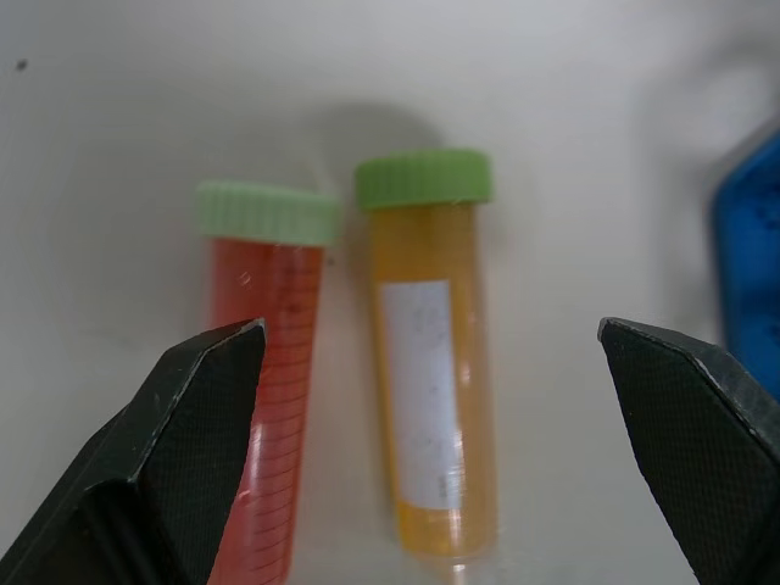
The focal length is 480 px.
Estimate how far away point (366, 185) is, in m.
0.119
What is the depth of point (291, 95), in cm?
13.3
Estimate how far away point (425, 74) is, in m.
0.135
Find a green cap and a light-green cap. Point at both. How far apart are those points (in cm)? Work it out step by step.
Green cap: pixel (424, 179), depth ≈ 11.5 cm
Light-green cap: pixel (268, 215), depth ≈ 11.4 cm
Offset across the image ≈ 3.8 cm
Depth offset = 11.5 - 11.4 = 0.1 cm
Straight-line distance = sqrt(offset across the image^2 + depth offset^2) = sqrt(3.8^2 + 0.1^2) = 3.8 cm
